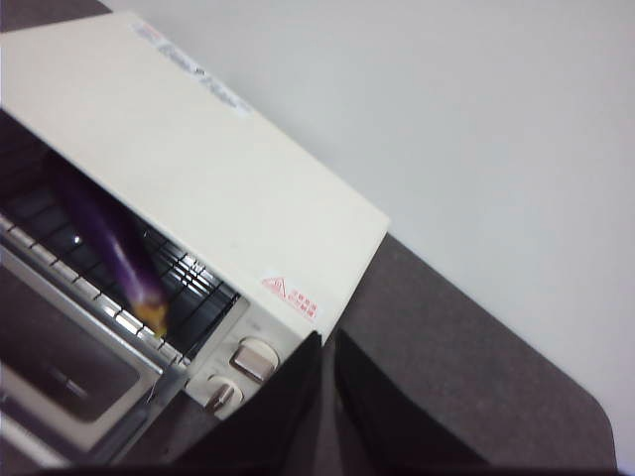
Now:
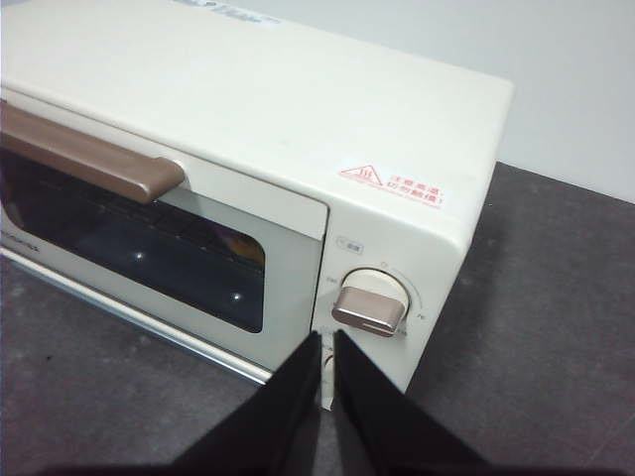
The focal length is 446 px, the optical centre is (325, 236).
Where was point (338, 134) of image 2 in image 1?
[268, 245]
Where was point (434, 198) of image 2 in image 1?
[311, 313]
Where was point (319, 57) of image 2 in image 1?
[271, 159]
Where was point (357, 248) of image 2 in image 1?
[258, 328]
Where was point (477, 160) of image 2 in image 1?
[345, 286]
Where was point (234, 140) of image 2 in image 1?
[201, 237]
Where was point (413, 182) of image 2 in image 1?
[303, 298]
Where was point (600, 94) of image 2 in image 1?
[458, 209]
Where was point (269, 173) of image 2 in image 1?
[219, 271]
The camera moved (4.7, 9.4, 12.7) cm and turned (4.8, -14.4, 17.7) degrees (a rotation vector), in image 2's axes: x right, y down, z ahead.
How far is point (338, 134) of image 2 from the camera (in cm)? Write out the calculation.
Match in image 1: (268, 245)
Lens distortion: small
With the camera's turn undone = (268, 245) rotated by (-4.8, 14.4, -17.7) degrees = (390, 282)
Parallax in y = 282 − 134 = 148 px
Pixels from centre = 282 − 236 = 46 px
Depth = (focal length × move down − pixels from centre × move ahead) / parallax = (446 × 9.4 − 46 × 12.7) / 148 = (4192.4 − 584.2) / 148 = 3608.2 / 148 = 24.4 cm
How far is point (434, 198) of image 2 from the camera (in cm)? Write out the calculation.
Match in image 1: (311, 313)
Lens distortion: small
With the camera's turn undone = (311, 313) rotated by (-4.8, 14.4, -17.7) degrees = (455, 338)
Parallax in y = 338 − 198 = 140 px
Pixels from centre = 338 − 236 = 102 px
Depth = (focal length × move down − pixels from centre × move ahead) / parallax = (446 × 9.4 − 102 × 12.7) / 140 = (4192.4 − 1295.4) / 140 = 2897 / 140 = 20.7 cm
